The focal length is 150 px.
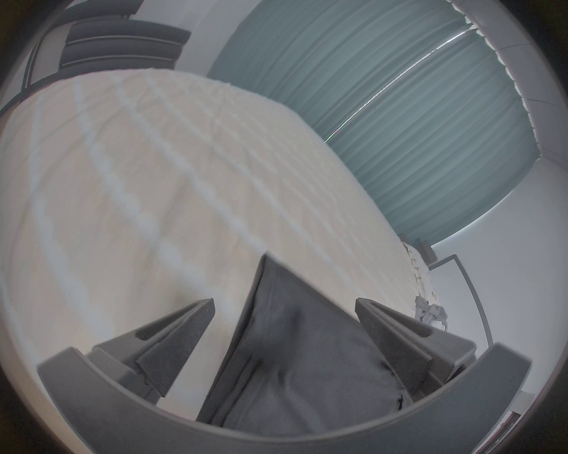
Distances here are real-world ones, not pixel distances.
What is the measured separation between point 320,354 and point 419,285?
122.9cm

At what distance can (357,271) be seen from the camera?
1.002 ft

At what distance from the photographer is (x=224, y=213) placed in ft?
0.539

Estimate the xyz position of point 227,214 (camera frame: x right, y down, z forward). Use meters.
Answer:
(-0.063, -0.014, 0.166)

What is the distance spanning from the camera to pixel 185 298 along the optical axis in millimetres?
99

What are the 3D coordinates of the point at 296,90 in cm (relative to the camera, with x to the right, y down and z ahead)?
(12.7, -131.1, 116.6)

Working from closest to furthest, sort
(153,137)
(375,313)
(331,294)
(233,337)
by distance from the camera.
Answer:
(375,313) → (233,337) → (153,137) → (331,294)

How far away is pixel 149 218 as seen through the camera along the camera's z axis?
106 millimetres

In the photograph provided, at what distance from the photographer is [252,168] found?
0.794 ft

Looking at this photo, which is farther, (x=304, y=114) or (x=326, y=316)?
(x=304, y=114)

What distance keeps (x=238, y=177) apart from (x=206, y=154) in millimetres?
56

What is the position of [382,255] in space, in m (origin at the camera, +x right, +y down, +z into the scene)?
(0.371, 0.107, 0.512)

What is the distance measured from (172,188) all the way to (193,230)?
5.1 cm

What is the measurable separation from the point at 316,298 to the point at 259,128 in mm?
411

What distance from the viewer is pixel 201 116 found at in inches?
9.05

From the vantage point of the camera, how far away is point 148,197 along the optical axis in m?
0.112

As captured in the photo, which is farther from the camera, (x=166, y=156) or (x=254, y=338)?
(x=166, y=156)

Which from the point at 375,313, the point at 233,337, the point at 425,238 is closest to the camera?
the point at 375,313

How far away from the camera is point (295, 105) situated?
4.078ft

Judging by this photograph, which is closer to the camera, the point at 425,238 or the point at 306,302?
the point at 306,302

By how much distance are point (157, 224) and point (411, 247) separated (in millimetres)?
1731

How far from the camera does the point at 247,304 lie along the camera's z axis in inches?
4.97

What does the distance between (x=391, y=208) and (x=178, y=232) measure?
1809 millimetres
